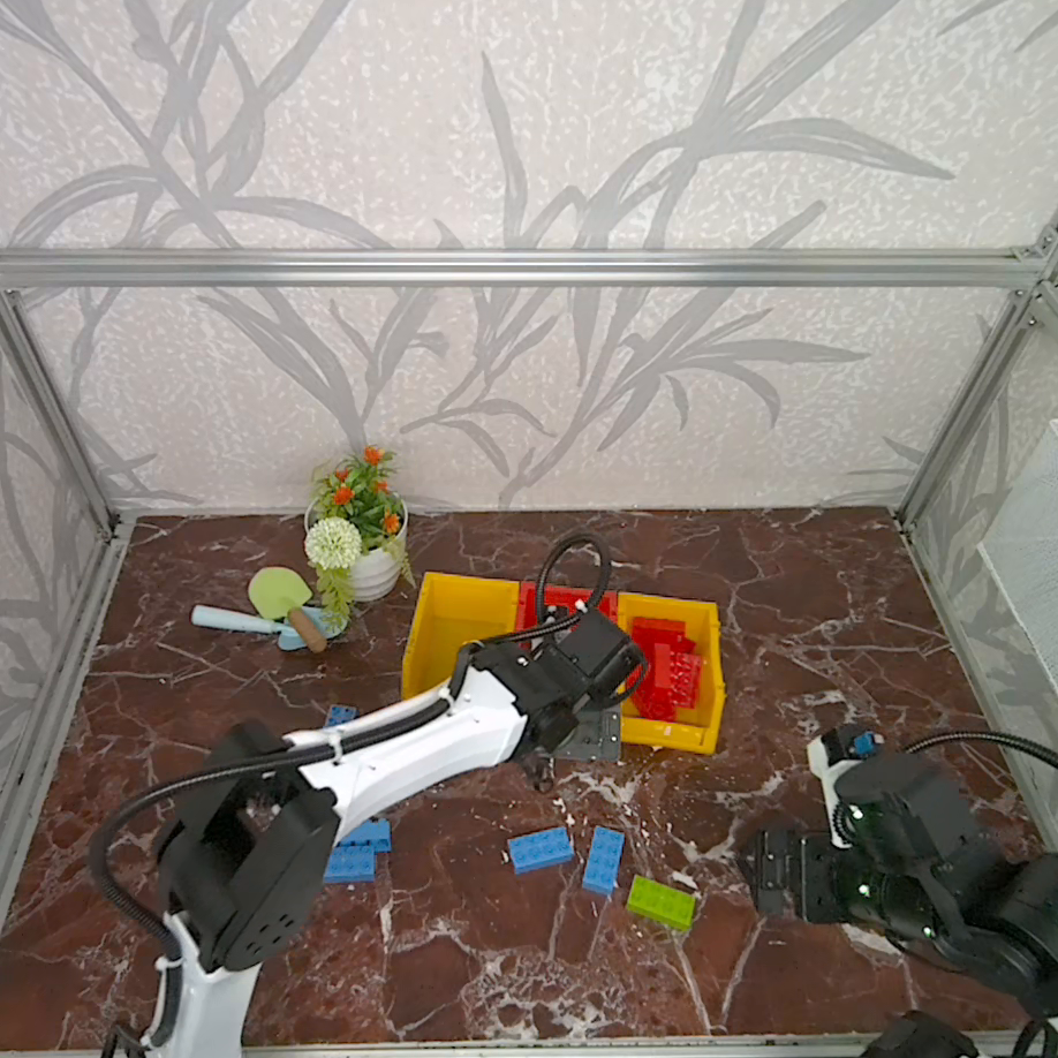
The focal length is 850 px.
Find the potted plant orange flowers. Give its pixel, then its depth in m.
(356, 533), 1.011 m
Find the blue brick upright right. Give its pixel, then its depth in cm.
(599, 875), 88.1 cm
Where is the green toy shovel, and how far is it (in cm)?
(274, 594), 113.6 cm
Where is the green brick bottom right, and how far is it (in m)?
(651, 897), 0.866 m
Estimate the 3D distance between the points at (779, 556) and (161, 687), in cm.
84.6
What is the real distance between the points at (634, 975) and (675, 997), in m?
0.04
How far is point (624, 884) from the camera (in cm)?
89.0
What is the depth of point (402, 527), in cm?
106.6
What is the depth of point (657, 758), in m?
0.99
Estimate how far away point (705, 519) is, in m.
1.23
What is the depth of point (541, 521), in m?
1.23
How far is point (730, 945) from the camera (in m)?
0.85
